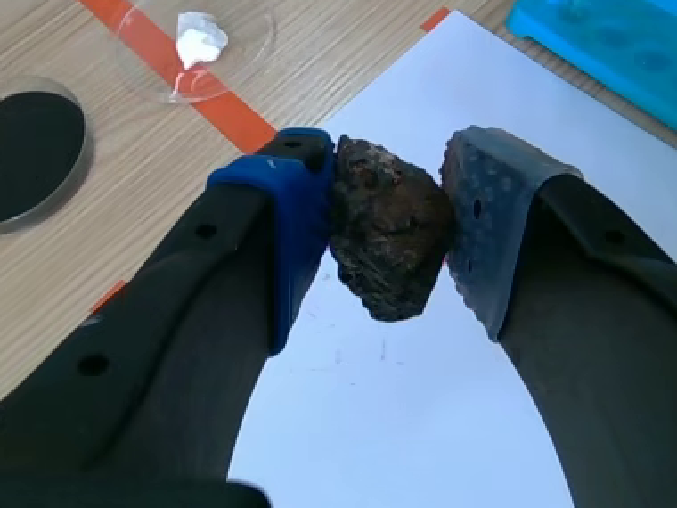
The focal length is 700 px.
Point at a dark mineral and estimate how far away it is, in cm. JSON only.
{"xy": [394, 220], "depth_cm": 13.7}
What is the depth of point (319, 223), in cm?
13.9
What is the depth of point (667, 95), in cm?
32.2
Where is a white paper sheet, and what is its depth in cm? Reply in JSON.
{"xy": [394, 441], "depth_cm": 27.2}
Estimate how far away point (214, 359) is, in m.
0.10
